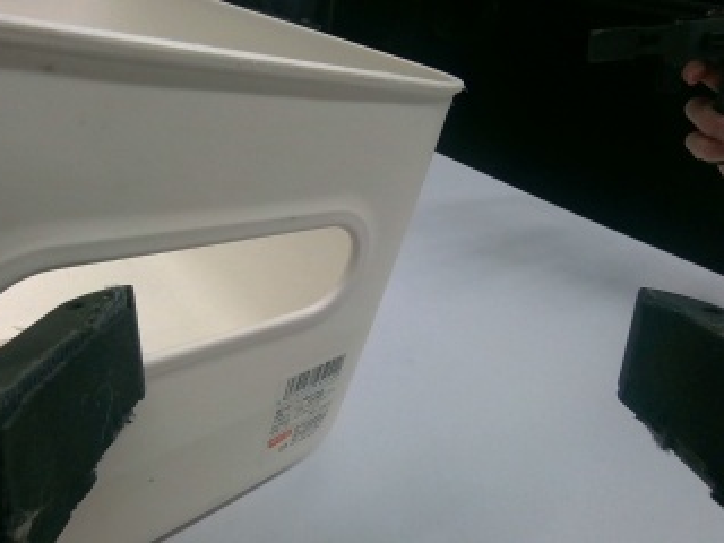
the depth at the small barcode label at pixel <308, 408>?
about 18.0 cm

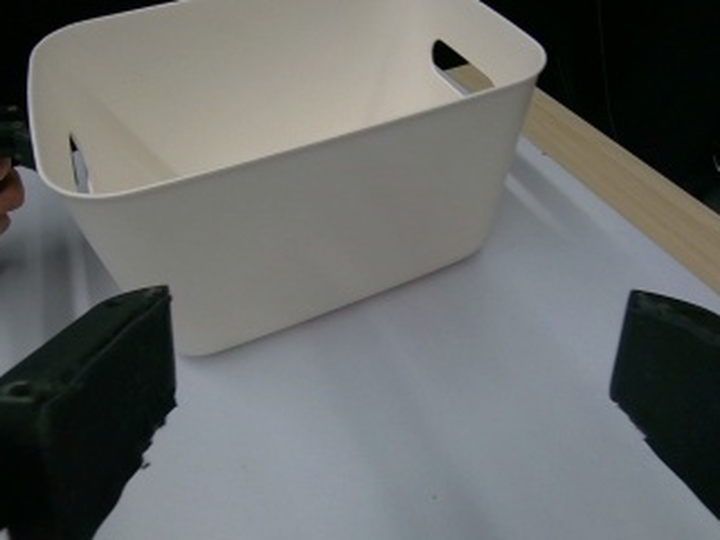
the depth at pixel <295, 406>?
about 29.5 cm

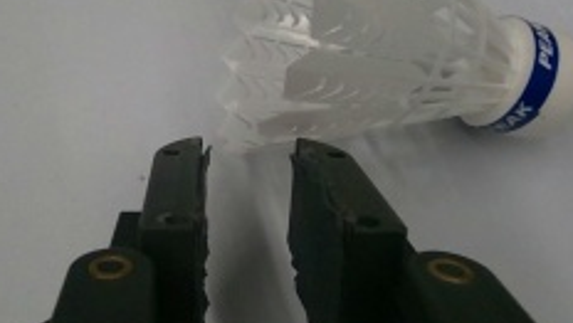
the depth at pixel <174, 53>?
about 14.4 cm

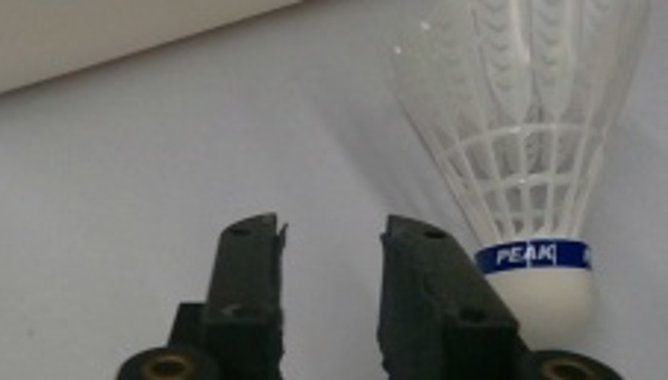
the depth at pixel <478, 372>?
about 7.0 cm

